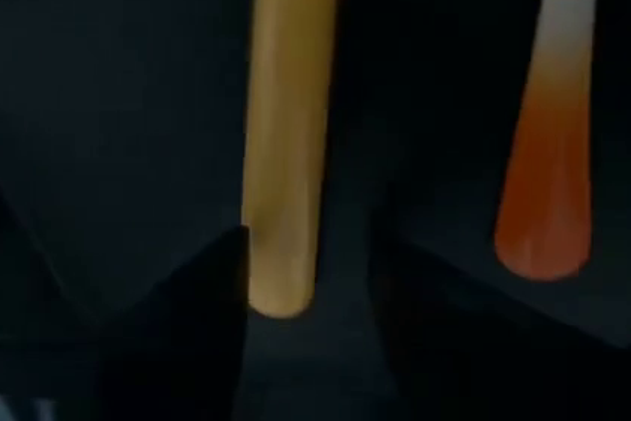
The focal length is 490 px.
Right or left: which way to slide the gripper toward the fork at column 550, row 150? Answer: right
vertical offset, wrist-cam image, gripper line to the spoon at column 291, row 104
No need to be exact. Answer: 0.03 metres up
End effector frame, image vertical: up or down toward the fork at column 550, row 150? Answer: up
